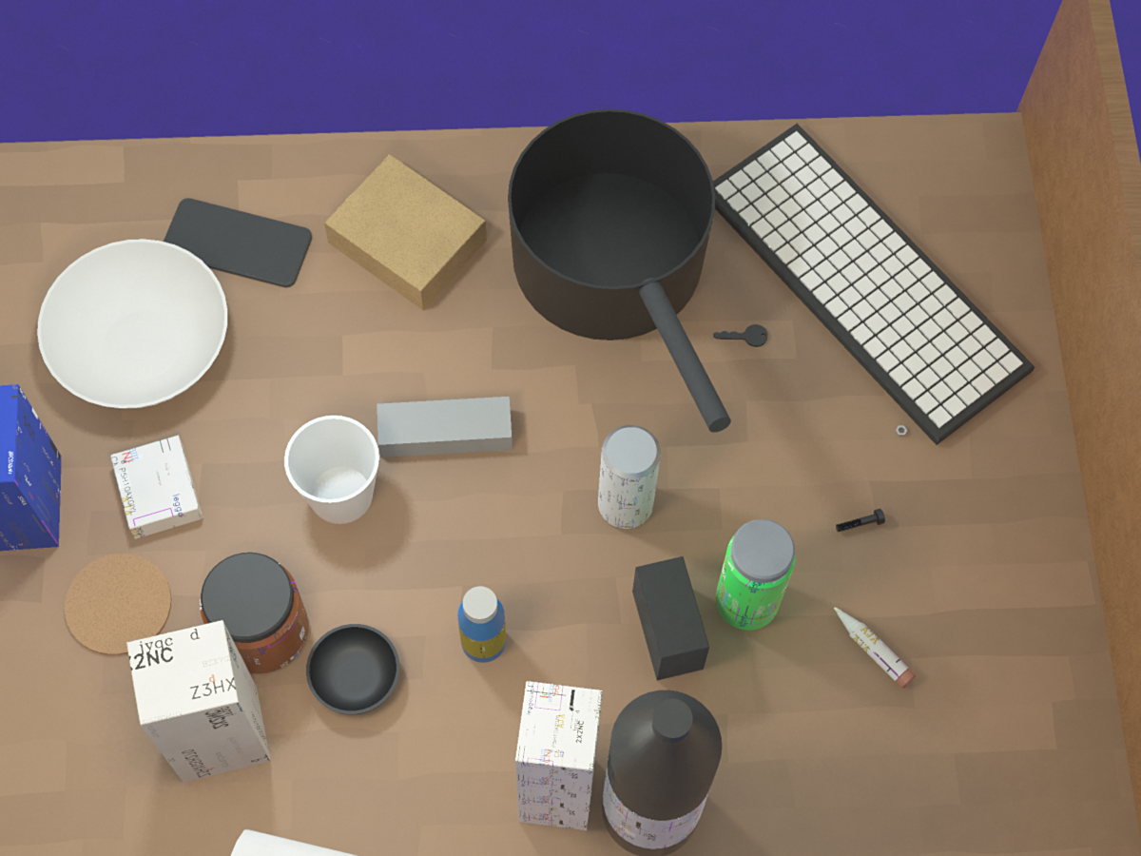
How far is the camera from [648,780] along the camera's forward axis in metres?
1.463

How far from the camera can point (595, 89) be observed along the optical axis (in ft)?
9.587

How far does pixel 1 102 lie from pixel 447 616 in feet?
4.967

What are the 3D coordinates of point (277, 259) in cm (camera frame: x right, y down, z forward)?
(-29.6, -17.0, 191.2)

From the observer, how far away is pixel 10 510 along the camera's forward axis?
1701mm

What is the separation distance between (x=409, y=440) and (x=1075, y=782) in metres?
0.692

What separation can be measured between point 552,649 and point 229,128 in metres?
1.397

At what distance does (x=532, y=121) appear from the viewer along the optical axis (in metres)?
2.898

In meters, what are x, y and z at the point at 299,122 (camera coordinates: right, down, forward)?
(-0.414, -0.466, 2.891)

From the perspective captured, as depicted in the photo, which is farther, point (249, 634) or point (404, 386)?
point (404, 386)

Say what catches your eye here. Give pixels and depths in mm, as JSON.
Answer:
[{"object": "box", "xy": [557, 754], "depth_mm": 1489}, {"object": "block", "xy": [444, 426], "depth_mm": 1816}]

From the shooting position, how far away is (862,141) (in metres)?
1.987

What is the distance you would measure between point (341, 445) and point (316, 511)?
67mm

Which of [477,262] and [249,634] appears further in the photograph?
[477,262]

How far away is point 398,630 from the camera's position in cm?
176.7

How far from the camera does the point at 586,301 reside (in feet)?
5.959

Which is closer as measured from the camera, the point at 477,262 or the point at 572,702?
the point at 572,702

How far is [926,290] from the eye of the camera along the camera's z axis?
1898mm
